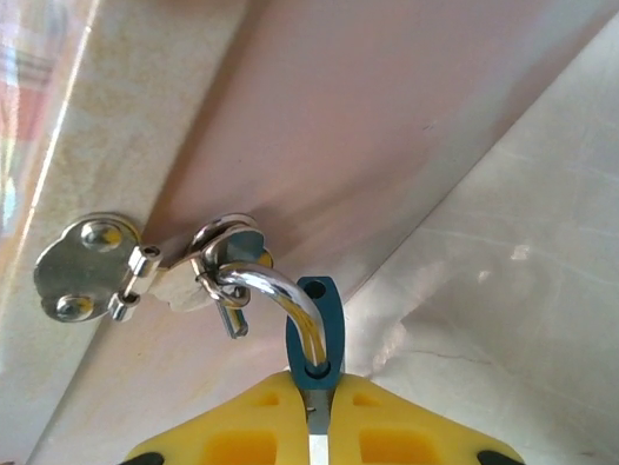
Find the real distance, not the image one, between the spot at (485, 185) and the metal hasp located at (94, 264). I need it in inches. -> 3 in
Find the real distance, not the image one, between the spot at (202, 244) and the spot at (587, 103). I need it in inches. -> 3 in
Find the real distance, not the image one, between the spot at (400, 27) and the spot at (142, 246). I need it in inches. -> 2 in
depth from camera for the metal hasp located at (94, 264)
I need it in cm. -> 6 cm
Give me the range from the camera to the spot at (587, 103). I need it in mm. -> 89 mm
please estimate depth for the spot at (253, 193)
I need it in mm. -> 74 mm
